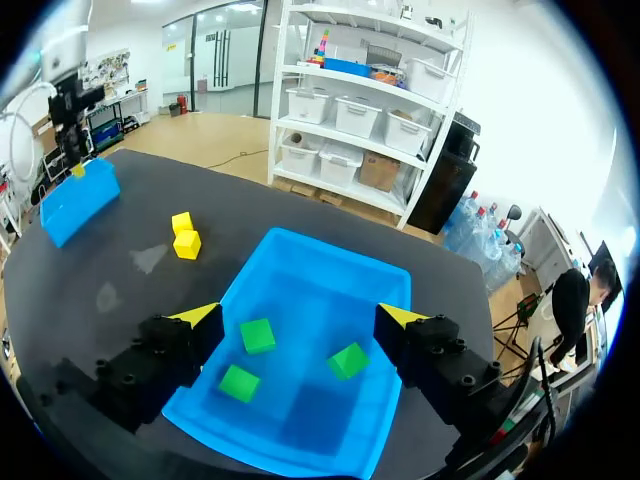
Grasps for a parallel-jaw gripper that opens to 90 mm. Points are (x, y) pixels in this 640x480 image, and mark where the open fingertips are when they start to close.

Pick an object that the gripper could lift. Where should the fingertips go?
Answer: [[219, 372], [266, 396]]

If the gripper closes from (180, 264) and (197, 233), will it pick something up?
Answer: Yes

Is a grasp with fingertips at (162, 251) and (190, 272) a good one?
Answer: No

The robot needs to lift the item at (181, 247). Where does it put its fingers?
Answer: [[172, 249], [204, 253]]

